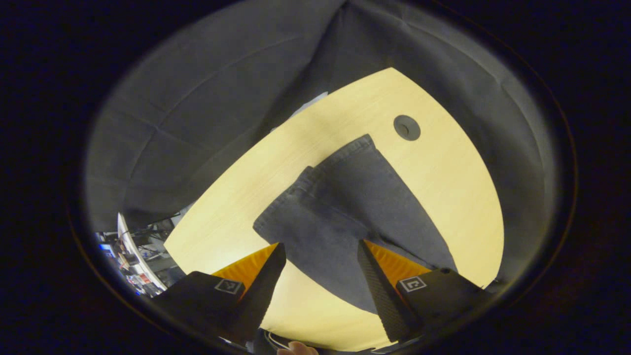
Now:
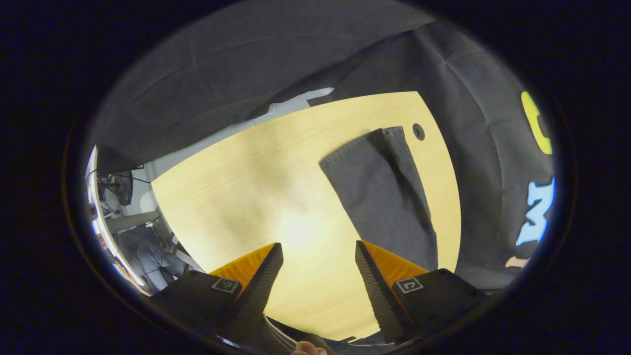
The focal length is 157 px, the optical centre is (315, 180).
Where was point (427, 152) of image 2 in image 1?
[431, 153]
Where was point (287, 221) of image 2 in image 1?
hidden
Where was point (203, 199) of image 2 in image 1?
[193, 254]
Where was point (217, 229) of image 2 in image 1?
hidden
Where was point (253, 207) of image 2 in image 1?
[224, 262]
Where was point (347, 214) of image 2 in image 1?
[311, 269]
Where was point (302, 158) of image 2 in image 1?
[245, 216]
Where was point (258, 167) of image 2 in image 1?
[215, 230]
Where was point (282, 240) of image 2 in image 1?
hidden
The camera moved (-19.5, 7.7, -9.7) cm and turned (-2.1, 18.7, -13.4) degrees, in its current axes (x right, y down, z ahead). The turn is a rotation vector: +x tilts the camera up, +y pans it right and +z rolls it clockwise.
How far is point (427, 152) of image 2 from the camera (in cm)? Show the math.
In image 1: (431, 153)
Lens distortion: too large to triangulate
Depth ~ 40.4 cm
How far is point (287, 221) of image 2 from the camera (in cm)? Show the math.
In image 1: hidden, so can't triangulate
Depth ~ 29.5 cm
